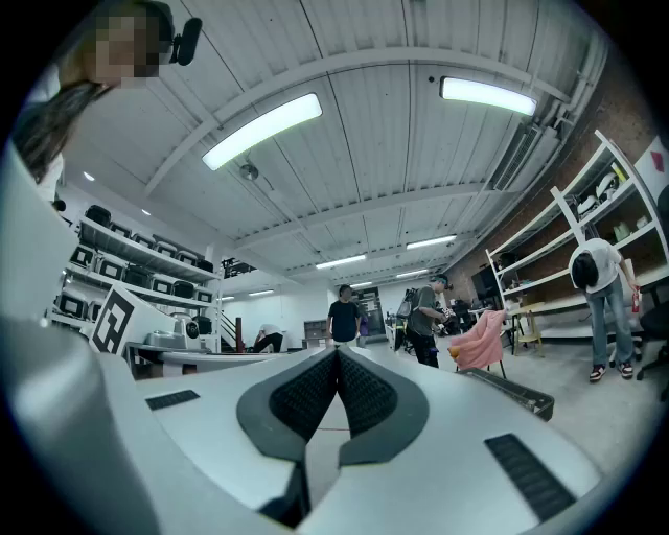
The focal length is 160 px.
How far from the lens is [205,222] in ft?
7.83

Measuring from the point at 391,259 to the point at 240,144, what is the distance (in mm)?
4731

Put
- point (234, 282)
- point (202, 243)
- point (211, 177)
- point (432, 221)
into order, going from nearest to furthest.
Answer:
point (211, 177) → point (202, 243) → point (432, 221) → point (234, 282)

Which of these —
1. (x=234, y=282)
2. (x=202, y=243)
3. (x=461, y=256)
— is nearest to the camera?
(x=202, y=243)

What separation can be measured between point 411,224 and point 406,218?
0.29m

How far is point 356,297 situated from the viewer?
17.740 feet

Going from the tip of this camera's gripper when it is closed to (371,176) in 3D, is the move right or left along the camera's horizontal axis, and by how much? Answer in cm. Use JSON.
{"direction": "right", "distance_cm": 51.8}

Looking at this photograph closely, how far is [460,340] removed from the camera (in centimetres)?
175.3

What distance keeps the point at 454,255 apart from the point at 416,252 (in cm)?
187.7

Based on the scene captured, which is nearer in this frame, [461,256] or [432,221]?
[432,221]

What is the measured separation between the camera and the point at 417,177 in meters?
2.08

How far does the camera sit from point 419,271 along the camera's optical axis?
16.840ft

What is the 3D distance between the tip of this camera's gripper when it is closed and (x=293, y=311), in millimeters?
5418

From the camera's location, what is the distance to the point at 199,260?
196.2 cm

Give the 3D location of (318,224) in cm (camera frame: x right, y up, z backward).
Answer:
(-30.8, 77.3, -263.9)

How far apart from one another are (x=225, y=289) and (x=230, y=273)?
660 millimetres

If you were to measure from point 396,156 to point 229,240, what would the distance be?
337.8 centimetres

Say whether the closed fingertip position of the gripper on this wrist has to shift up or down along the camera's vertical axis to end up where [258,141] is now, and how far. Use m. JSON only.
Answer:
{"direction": "up", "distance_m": 1.175}

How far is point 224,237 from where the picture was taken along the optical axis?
2.79 metres

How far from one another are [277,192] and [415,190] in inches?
85.36

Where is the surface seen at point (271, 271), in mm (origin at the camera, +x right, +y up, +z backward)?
(-1835, -60, -4263)

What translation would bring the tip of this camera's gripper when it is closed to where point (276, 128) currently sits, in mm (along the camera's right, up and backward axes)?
(-494, 1238, -907)

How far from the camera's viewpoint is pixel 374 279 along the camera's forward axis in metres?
5.29

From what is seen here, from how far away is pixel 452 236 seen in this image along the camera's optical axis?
3.17 metres

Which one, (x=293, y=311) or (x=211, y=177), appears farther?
(x=293, y=311)

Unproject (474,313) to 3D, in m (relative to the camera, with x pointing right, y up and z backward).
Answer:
(4.069, -1.329, -3.693)

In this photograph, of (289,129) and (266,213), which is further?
(266,213)
